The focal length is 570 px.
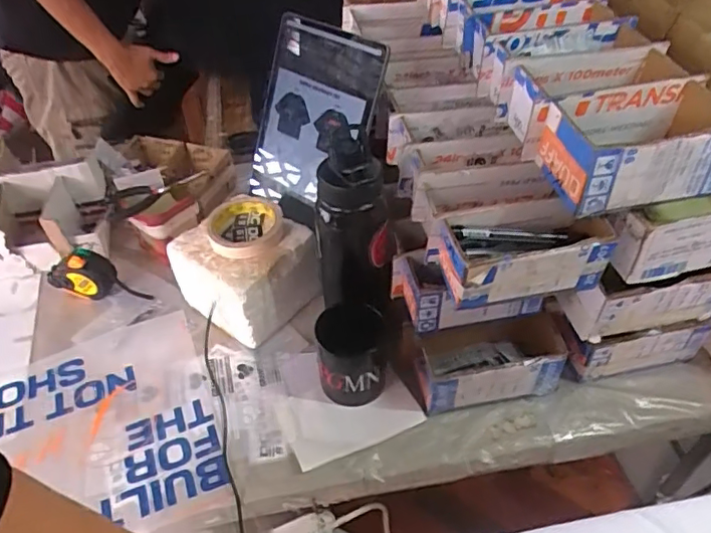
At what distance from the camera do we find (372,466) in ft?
2.021

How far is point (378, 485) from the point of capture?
615 mm

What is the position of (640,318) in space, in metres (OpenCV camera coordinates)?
(0.309, 0.056, 0.619)

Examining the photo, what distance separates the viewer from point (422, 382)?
635 mm

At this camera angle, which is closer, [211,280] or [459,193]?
[459,193]

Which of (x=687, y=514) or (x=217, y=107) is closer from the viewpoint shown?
(x=687, y=514)

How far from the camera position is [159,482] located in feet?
2.010

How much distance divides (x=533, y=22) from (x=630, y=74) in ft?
0.469

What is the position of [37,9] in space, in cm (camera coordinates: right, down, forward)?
(-63.3, -51.1, 113.9)

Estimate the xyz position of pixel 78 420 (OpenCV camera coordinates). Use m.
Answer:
(-0.326, 0.182, 0.676)

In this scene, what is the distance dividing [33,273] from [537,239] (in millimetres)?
693

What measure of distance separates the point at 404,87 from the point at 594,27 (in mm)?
241

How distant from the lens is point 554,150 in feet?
1.803

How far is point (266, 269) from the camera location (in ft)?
2.232

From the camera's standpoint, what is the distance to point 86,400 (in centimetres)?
69.3

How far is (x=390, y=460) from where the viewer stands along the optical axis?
0.623 meters

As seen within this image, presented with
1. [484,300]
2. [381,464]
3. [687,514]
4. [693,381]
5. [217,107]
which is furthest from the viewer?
[217,107]

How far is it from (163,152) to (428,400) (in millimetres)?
618

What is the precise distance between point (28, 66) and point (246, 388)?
3.309 feet

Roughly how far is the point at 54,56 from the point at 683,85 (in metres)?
1.216

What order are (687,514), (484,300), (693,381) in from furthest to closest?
1. (693,381)
2. (484,300)
3. (687,514)

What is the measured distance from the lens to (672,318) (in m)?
0.635
